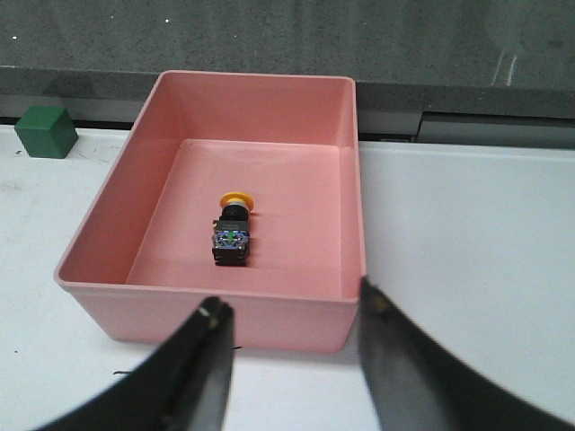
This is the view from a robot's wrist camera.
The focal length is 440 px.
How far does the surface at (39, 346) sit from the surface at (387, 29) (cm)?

59.0

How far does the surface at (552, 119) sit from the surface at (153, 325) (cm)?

54.2

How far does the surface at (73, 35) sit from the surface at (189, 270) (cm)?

40.2

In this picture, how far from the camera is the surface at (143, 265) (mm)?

466

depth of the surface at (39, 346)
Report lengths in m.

0.408

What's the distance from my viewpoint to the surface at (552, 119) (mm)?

577

